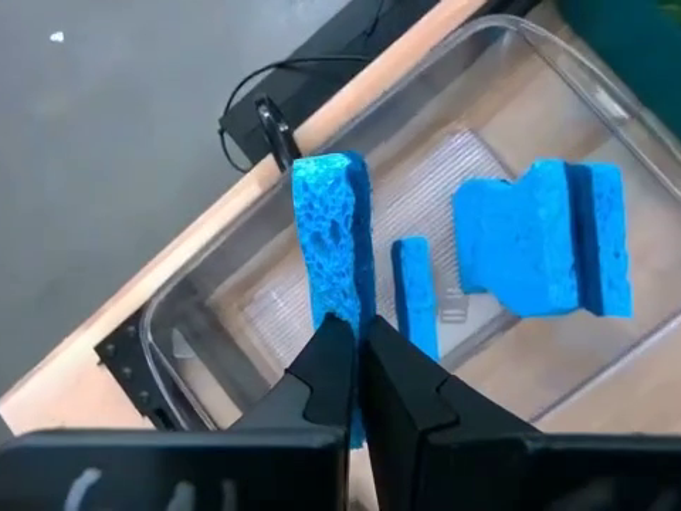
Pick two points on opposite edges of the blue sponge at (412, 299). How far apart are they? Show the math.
Actual size ≈ 1.7 cm
Endpoints: (395, 301), (434, 298)
Apparent size = sqrt((434 - 395)^2 + (301 - 298)^2) = 39 px
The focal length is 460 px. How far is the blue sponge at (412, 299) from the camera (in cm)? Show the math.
Depth = focal length * actual size / apparent size = 460 * 1.7 / 39 = 20.1 cm
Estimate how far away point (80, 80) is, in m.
1.320
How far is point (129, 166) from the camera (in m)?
1.282
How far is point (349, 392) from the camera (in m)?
0.070
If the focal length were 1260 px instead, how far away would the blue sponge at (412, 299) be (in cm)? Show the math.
Depth = focal length * actual size / apparent size = 1260 * 1.7 / 39 = 54.9 cm
